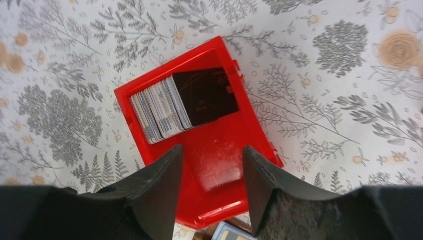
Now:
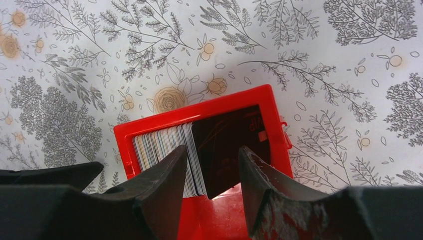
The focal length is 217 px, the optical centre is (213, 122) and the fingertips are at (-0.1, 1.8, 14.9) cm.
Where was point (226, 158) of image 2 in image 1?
[201, 100]
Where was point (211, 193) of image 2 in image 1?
[194, 123]
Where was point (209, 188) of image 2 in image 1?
[191, 120]
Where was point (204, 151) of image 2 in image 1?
[183, 94]
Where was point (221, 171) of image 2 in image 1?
[199, 109]
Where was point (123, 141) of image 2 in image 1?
[122, 98]
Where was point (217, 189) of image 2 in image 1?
[199, 121]
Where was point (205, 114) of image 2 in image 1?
[180, 65]
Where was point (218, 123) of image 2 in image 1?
[193, 76]
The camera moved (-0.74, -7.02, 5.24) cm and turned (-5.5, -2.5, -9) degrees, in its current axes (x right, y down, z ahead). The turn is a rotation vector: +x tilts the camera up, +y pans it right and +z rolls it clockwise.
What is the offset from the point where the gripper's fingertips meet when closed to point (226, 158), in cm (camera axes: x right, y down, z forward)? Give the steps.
Same point in image 1: (201, 100)
Lens distortion: small
Without the rotation = (201, 100) rotated by (5.5, 2.5, 9) degrees = (216, 78)
Shift in y = 78 - 158 = -80 px
Pixels from centre = 78 - 122 = -44 px
Depth = (focal length * move down - pixels from centre * move ahead) / shift = (217 * (-7.02) - (-44) * 5.24) / (-80) = (-1523.34 - (-230.56)) / (-80) = -1292.78 / (-80) = 16.2 cm
Right of the camera = (x - centre x) * depth / focal length = (226 - 213) * 16.2 / 217 = 1.0 cm
Down from the camera = (y - centre y) * depth / focal length = (158 - 122) * 16.2 / 217 = 2.7 cm
Offset = (right, down, depth) - fingertips = (1.0, 2.7, 16.2) - (-0.1, 1.8, 14.9) = (1.1, 0.9, 1.3) cm
If I closed now, would that point be between the fingertips? maybe
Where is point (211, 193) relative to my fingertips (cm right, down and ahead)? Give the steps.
Same point in image 1: (194, 123)
Lens distortion: small
Without the rotation = (194, 123) rotated by (5.5, 2.5, 9) degrees = (205, 100)
Shift in y = 100 - 193 = -93 px
Pixels from centre = 100 - 122 = -22 px
Depth = (focal length * move down - pixels from centre * move ahead) / shift = (217 * (-7.02) - (-22) * 5.24) / (-93) = (-1523.34 - (-115.28)) / (-93) = -1408.06 / (-93) = 15.1 cm
Right of the camera = (x - centre x) * depth / focal length = (211 - 213) * 15.1 / 217 = -0.1 cm
Down from the camera = (y - centre y) * depth / focal length = (193 - 122) * 15.1 / 217 = 4.9 cm
Offset = (right, down, depth) - fingertips = (-0.1, 4.9, 15.1) - (-0.1, 1.8, 14.9) = (0.0, 3.1, 0.2) cm
If I closed now, would that point be between the fingertips? no
